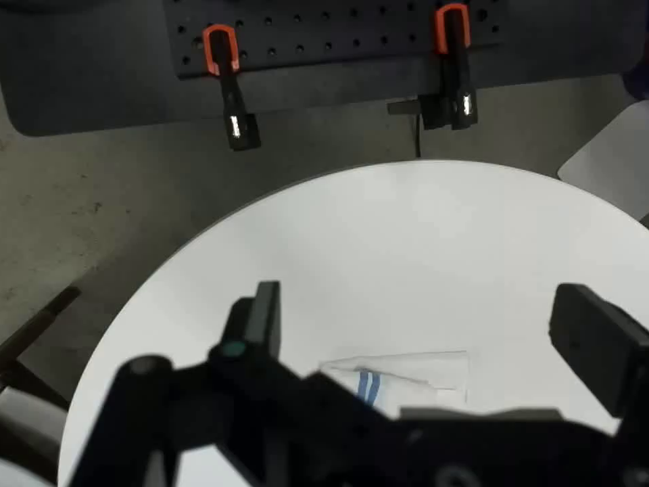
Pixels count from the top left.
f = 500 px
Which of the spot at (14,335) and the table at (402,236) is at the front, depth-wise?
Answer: the table at (402,236)
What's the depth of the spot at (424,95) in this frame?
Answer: ~542 mm
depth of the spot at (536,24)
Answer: ~519 mm
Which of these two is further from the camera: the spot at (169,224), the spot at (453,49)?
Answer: the spot at (169,224)
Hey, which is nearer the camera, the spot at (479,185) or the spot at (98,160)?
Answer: the spot at (479,185)
